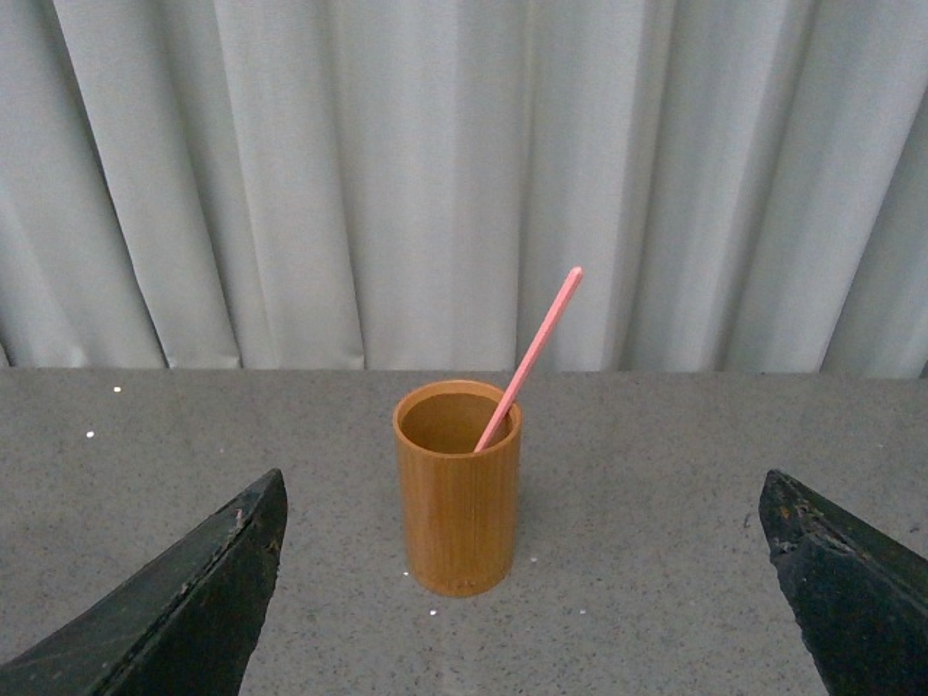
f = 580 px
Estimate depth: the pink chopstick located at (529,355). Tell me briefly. I'd estimate 37.1 cm.
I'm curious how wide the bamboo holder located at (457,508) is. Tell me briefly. 7.5 cm, roughly.
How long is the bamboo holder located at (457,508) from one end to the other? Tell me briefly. About 15.0 cm, I think.
